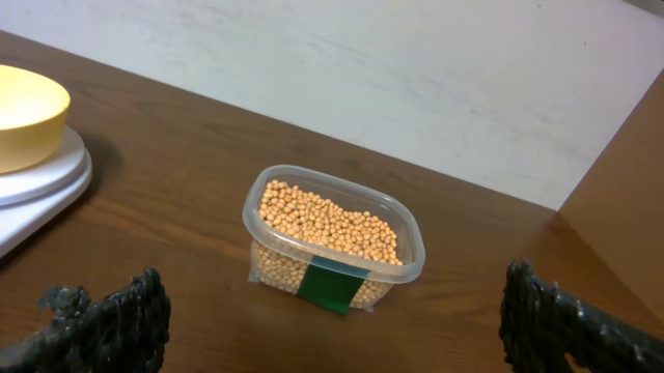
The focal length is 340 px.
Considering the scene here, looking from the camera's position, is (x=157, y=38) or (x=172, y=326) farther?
(x=157, y=38)

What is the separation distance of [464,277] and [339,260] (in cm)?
21.2

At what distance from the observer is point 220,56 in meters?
0.56

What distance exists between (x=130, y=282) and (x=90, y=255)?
0.04 metres

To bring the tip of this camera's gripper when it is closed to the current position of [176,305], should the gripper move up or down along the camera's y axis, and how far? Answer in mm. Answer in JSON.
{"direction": "down", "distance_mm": 58}

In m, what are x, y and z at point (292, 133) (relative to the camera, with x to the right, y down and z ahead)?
(-0.063, -0.089, 0.582)

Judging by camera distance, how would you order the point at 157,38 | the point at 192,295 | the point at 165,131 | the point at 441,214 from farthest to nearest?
the point at 157,38 → the point at 441,214 → the point at 165,131 → the point at 192,295

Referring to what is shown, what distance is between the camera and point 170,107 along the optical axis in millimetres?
521

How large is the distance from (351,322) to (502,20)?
1.739 feet

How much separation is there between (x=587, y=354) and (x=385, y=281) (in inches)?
8.09

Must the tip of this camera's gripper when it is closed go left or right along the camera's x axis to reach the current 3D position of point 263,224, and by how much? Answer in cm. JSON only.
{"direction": "left", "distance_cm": 4.9}

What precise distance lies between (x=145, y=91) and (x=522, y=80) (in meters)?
0.64

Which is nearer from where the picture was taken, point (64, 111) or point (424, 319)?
point (64, 111)

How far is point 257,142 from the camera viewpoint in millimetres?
517

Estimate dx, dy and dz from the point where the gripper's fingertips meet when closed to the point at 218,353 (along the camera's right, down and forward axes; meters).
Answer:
(-0.078, 0.084, 0.141)

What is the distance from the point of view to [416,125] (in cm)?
62.4

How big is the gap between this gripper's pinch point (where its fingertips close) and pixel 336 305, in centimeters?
21.0

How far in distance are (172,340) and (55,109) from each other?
225 mm

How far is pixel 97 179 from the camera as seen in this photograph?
1.127ft

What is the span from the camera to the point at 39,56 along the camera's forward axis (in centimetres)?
52.0

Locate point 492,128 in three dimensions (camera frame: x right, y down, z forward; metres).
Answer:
(0.307, -0.105, 0.631)

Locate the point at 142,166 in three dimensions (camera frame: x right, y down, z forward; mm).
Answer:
(-213, -21, 384)

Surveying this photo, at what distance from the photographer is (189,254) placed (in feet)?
0.98

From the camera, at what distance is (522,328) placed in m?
0.08

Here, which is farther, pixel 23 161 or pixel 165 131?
pixel 165 131

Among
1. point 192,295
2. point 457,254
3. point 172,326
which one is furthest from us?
point 457,254

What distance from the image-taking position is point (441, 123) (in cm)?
62.3
